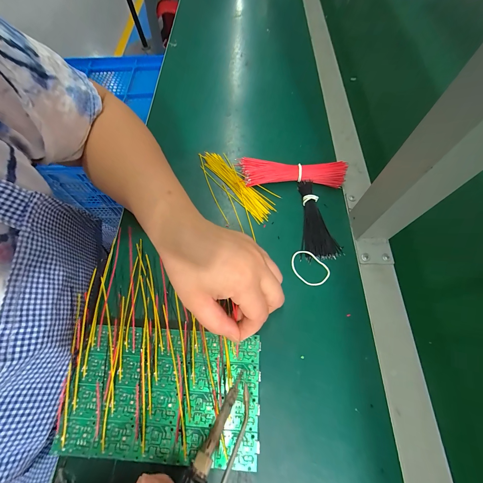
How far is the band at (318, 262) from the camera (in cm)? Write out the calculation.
Endpoints: (292, 254), (325, 281)
Physical span ≈ 4.9 cm
Apparent span = √((325 − 292)² + (281 − 254)²) = 43 px
Focal length ≈ 230 px
Depth = focal length × physical span ÷ apparent span = 230 × 4.9 ÷ 43 = 26.2 cm
